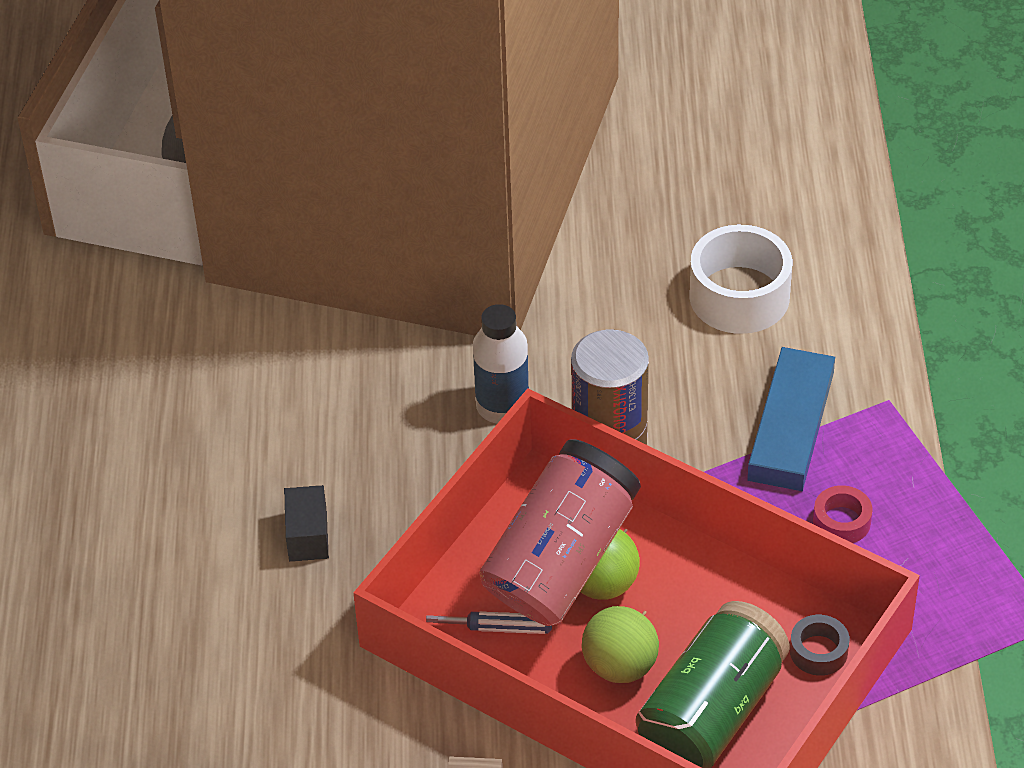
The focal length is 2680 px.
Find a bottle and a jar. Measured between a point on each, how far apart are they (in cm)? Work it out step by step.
Bottle: pixel (499, 363), depth ~ 233.4 cm
Jar: pixel (715, 683), depth ~ 211.4 cm
Offset in the image plane ~ 30.6 cm
Depth offset = 233.4 - 211.4 = 22.0 cm
Distance = sqrt(offset in the image plane**2 + depth offset**2) = sqrt(30.6**2 + 22.0**2) = 37.7 cm
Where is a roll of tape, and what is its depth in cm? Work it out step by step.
Position in the image: (745, 254)
Edge pixels: (738, 333), (742, 225)
Span in pixels = sqrt((742 - 738)**2 + (333 - 225)**2) = 108 px
True span ~ 10.4 cm
Distance from the camera = focal length * true span / span in pixels = 2680 * 10.4 / 108 = 258.1 cm
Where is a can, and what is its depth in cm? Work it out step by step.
Position in the image: (612, 381)
Edge pixels: (608, 426), (610, 330)
Span in pixels = sqrt((610 - 608)**2 + (426 - 330)**2) = 96 px
True span ~ 8.2 cm
Distance from the camera = focal length * true span / span in pixels = 2680 * 8.2 / 96 = 228.9 cm
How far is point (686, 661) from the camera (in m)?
2.135
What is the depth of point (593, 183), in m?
2.592
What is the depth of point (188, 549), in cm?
231.0
